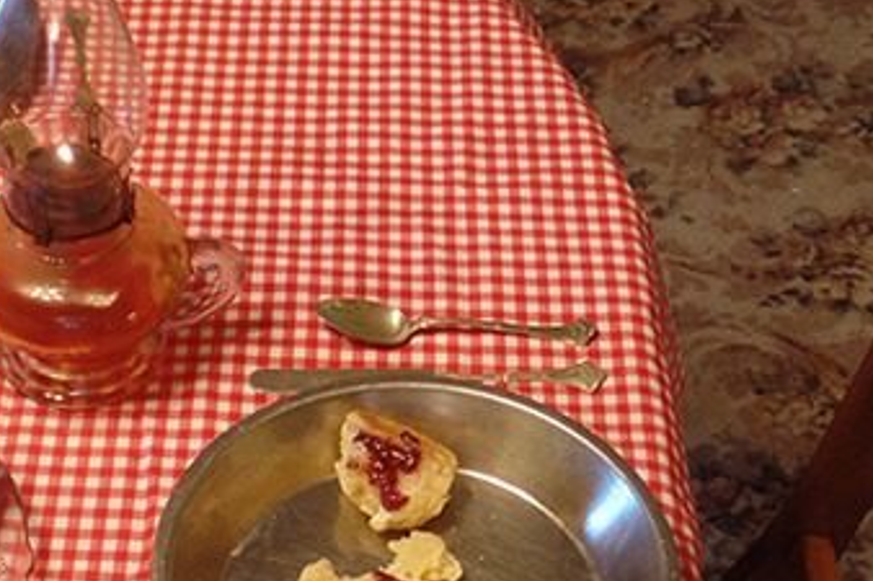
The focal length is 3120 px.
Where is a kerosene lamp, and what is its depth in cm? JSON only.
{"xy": [73, 148], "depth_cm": 162.6}
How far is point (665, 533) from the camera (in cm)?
155.1
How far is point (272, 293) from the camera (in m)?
1.713
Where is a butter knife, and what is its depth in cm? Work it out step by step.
Location: (370, 373)
Edge pixels: (249, 378), (603, 375)
Size in pixels = sqrt((603 - 249)^2 + (378 - 375)^2) = 354 px
True size: about 18.8 cm
Distance = focal length * true size / size in pixels = 3120 * 18.8 / 354 = 165.7 cm
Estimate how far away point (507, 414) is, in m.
1.617
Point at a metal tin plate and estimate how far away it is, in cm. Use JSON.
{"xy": [510, 551], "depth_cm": 159.4}
